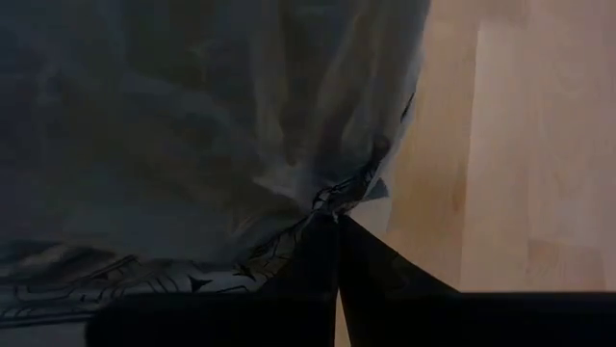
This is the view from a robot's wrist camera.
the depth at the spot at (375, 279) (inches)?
2.6 inches.
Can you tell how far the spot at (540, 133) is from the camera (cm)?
24.8 centimeters.
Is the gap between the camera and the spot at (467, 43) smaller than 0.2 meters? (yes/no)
No.
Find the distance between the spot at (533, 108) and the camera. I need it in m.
0.259 meters.
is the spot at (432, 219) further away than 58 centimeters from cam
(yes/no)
No.
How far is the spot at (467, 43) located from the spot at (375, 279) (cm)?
31.7 centimeters.
